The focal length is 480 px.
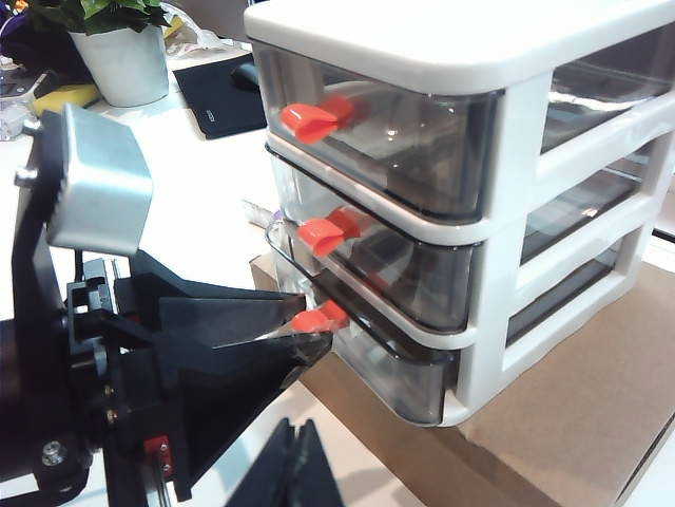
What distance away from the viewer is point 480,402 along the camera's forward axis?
21.2 centimetres

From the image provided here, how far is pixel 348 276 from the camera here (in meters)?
0.21

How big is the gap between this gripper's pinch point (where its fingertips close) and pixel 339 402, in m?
0.22

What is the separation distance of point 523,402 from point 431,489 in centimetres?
7.8

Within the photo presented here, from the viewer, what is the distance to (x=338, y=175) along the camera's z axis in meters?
0.18

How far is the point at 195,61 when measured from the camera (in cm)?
108.6

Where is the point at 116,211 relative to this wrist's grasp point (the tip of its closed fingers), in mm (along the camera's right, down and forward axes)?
(-52, -48, 33)

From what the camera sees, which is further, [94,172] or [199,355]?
[199,355]

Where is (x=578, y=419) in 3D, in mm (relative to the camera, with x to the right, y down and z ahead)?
(101, 72, 208)

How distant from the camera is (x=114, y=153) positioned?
5.26 inches

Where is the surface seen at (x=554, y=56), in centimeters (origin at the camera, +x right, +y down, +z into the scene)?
(5.7, -5.3, 13.0)

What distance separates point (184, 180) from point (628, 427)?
1.848 ft

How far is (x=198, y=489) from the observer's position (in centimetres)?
29.0

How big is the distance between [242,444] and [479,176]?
24.9cm

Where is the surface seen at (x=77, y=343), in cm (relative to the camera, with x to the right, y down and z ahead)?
(-8.8, 3.0, 15.9)

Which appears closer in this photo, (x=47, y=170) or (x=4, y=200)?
(x=47, y=170)

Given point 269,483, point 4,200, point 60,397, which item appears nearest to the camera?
point 269,483

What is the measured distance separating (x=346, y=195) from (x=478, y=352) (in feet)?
0.26

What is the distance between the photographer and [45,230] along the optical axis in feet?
0.42

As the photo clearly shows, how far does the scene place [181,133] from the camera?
0.76m

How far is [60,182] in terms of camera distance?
12.2 centimetres

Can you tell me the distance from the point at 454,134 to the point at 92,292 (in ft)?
0.48

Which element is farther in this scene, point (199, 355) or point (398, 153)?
point (199, 355)

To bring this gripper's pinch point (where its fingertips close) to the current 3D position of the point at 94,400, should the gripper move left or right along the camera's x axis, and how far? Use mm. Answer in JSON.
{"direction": "left", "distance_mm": 69}

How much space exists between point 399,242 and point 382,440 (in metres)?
0.15

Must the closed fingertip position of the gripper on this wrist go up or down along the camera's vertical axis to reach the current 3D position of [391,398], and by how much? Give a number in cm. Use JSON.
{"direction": "down", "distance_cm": 2.8}

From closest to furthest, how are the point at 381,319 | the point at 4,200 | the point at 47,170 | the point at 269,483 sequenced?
the point at 269,483, the point at 47,170, the point at 381,319, the point at 4,200
